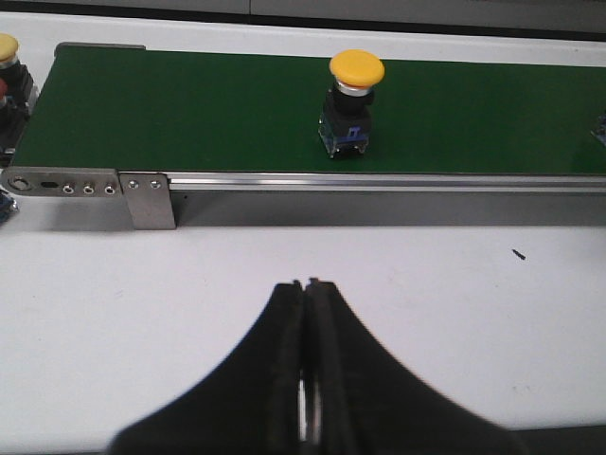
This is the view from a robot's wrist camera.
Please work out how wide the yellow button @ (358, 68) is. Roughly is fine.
Around 38 mm, I'd say.
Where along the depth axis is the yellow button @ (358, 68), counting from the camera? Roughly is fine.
The depth is 325 mm.
